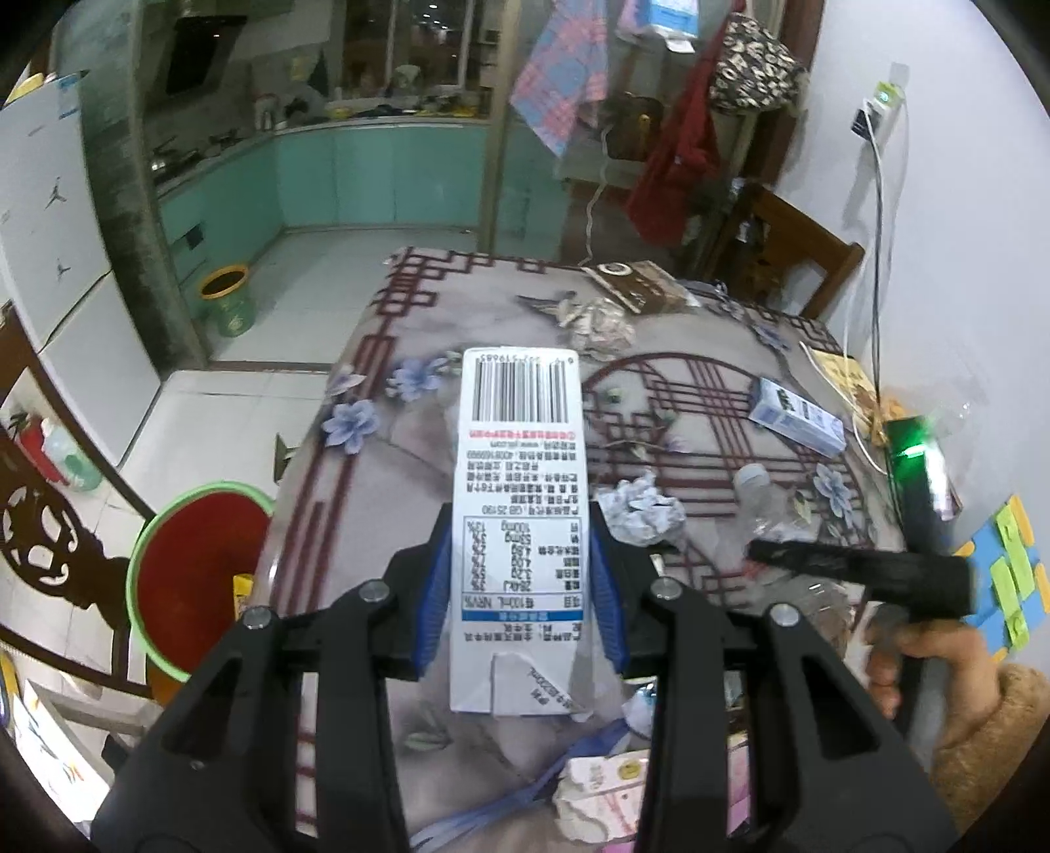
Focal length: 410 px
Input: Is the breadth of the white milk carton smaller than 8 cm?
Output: Yep.
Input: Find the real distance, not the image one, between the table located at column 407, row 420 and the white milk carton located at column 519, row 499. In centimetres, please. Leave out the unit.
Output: 30.2
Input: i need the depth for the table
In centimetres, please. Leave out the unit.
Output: 39.1
